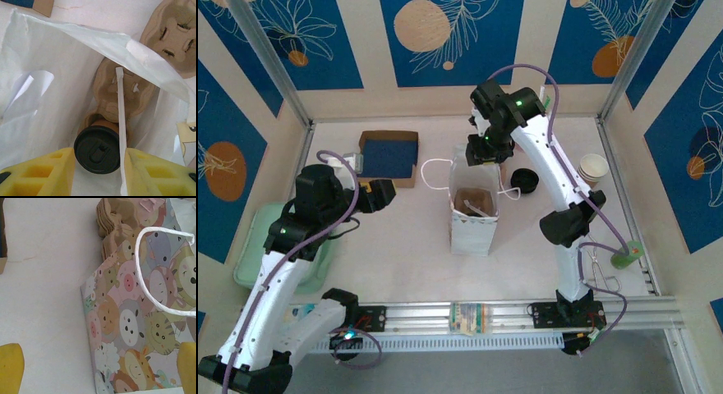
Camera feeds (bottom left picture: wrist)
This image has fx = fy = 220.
Looking down the gripper's axis, the fingertips are behind the paper bag seen at 151,322 by 6 inches.
From the hand's current position, the paper bag seen at 151,322 is to the right.
